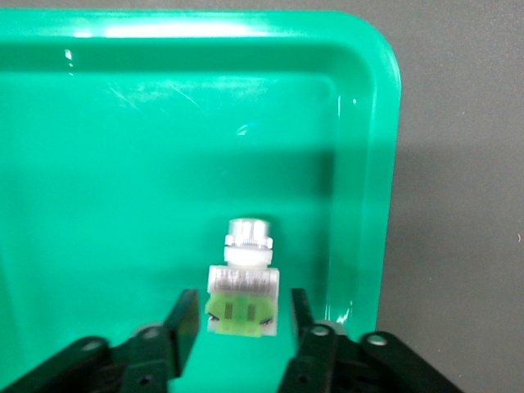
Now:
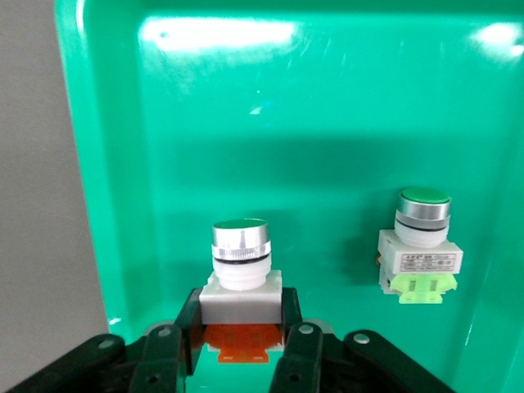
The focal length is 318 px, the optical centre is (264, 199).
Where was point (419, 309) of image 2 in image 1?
[269, 340]
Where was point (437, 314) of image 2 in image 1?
[287, 345]
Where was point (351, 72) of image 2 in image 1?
[162, 124]
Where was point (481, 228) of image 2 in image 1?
[312, 262]
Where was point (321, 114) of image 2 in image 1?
[141, 162]
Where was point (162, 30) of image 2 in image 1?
out of view
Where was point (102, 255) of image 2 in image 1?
out of view
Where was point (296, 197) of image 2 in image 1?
[132, 239]
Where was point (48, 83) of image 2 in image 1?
out of view
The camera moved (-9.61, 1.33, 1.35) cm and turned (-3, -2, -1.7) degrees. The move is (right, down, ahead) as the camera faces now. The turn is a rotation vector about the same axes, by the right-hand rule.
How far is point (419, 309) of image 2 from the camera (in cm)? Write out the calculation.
Match in image 1: (269, 340)
Lens distortion: small
Without the rotation = (269, 340) rotated by (3, 2, 1.7) degrees = (276, 321)
Disparity in x = 276 - 419 = -143 px
Pixels from centre = 276 - 264 = 12 px
Depth = (focal length * move right - pixels from centre * move ahead) / disparity = (318 * (-9.61) - 12 * 1.35) / (-143) = (-3055.98 - 16.2) / (-143) = -3072.18 / (-143) = 21.5 cm
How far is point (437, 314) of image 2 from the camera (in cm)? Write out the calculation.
Match in image 1: (287, 345)
Lens distortion: small
Without the rotation = (287, 345) rotated by (3, 2, 1.7) degrees = (294, 326)
Disparity in x = 294 - 437 = -143 px
Pixels from centre = 294 - 264 = 30 px
Depth = (focal length * move right - pixels from centre * move ahead) / disparity = (318 * (-9.61) - 30 * 1.35) / (-143) = (-3055.98 - 40.5) / (-143) = -3096.48 / (-143) = 21.7 cm
